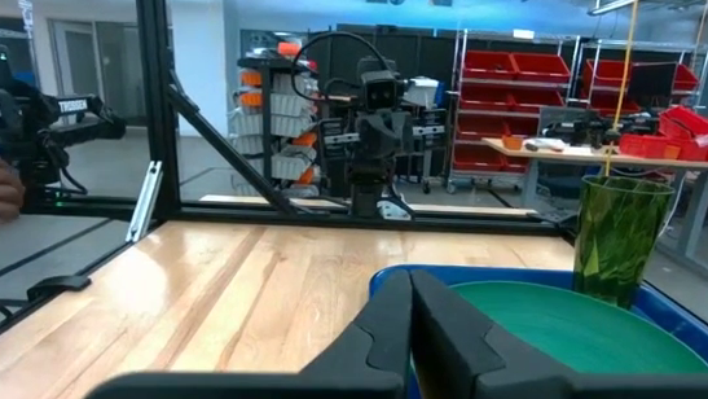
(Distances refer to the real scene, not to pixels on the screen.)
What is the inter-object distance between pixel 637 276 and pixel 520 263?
0.18 metres

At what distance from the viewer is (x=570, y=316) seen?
426 mm

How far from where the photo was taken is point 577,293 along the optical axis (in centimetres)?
43.4

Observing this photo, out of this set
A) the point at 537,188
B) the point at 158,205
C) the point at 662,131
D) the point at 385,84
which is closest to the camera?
the point at 385,84

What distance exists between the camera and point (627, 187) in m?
0.46

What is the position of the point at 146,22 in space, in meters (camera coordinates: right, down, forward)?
(-0.318, -0.271, 0.657)

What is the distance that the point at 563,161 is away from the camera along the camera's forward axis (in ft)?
7.39

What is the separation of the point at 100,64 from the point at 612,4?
18.015 ft

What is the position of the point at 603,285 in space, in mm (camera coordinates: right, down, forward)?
(275, 95, 447)

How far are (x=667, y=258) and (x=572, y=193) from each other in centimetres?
72.9

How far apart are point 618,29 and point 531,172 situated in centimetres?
307.8

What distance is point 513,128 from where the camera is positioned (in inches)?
147.16

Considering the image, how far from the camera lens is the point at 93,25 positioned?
4.44 m

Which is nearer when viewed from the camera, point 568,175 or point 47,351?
point 47,351

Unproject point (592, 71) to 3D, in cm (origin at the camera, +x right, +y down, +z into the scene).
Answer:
(214.8, -114.7, 373.1)

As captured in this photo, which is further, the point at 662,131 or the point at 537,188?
the point at 537,188

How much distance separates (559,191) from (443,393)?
3.21 metres

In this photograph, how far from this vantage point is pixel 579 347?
0.39m

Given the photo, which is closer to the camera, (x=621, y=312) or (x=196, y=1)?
(x=621, y=312)

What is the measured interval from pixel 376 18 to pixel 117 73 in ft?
9.40

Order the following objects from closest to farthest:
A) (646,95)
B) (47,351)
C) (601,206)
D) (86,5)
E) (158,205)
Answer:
(47,351) < (601,206) < (158,205) < (646,95) < (86,5)

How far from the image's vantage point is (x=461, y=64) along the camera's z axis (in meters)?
3.68

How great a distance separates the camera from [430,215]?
0.78 metres
